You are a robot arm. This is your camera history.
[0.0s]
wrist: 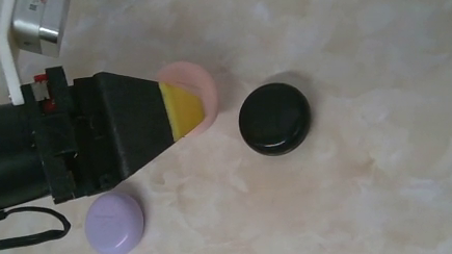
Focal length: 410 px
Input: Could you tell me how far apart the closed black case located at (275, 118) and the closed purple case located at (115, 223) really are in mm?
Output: 141
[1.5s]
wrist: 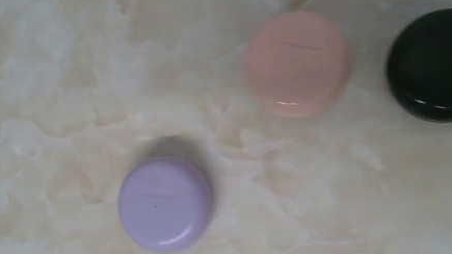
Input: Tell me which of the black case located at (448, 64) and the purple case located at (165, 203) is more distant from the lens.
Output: purple case
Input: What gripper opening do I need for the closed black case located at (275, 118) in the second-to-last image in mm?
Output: 48
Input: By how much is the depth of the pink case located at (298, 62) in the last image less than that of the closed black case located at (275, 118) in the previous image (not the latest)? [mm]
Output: 79
